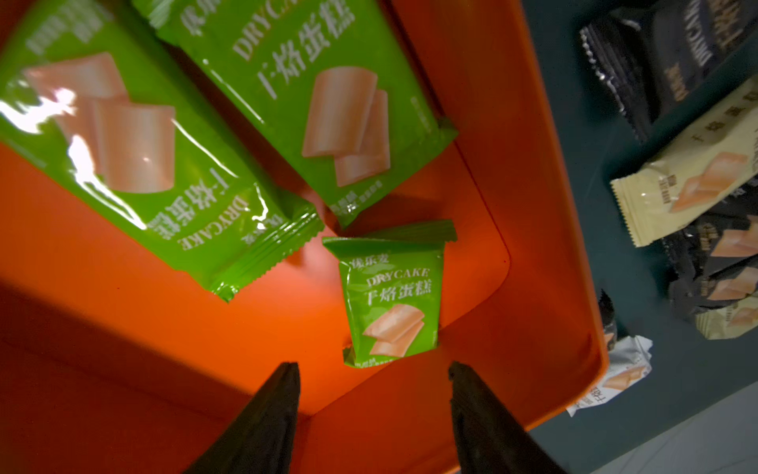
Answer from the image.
Q: Is moving up or moving down in the wrist cam view what aims the gripper at the green cookie packet seen at (309, 64)? Answer in JSON.
A: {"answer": "up"}
Q: Side offset from my fingertips to the white packet seen at (630, 367), in meters? Answer in JSON. Positive means left.
A: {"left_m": -0.180}
Q: Is the fingertip distance to the orange storage box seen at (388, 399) shorter than 0.08m? Answer in JSON.
A: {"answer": true}
Q: Along the approach direction, how far must the gripper still advance to reach the white packet seen at (630, 367), in meters? Answer in JSON.
A: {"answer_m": 0.064}
Q: How far must I translate sideways so my jaws align with the green cookie packet seen at (309, 64), in meters? Answer in JSON. Positive means left.
A: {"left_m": 0.017}
Q: Going 0.037m along the direction the fingers point: short of the green cookie packet seen at (309, 64) still? Answer in JSON.
A: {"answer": false}
